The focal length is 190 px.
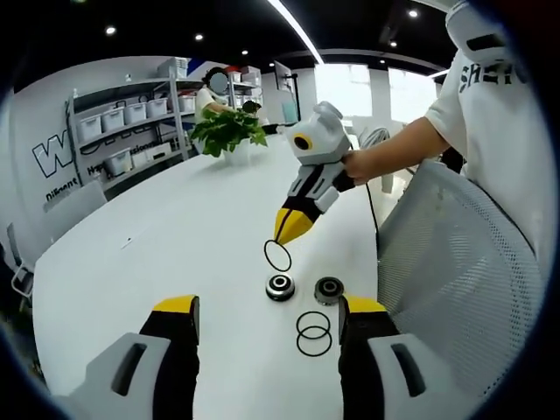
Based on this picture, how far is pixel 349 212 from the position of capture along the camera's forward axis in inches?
17.10

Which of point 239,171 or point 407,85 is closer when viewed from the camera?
point 239,171

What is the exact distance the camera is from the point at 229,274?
0.978 feet

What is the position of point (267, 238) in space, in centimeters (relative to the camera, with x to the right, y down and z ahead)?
(-2.0, 5.1, 37.8)

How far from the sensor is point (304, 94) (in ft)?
15.493

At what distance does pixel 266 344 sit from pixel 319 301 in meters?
0.096

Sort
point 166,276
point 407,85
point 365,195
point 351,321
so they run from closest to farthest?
point 351,321 → point 166,276 → point 365,195 → point 407,85

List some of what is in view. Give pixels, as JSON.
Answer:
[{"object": "mesh chair", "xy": [455, 254]}]

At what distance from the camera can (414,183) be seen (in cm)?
27.9

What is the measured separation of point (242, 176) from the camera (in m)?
0.738

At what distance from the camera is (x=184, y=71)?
190.8cm

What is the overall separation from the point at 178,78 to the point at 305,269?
2.938 m

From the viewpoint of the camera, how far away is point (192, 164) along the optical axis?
3.507 ft

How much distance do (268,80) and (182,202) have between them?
19.131 feet

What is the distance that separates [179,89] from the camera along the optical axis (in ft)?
7.606

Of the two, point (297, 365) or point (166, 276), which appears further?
point (166, 276)

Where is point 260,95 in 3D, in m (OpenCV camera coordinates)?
(-0.447, -3.114, 4.194)

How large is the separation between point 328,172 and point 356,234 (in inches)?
7.23
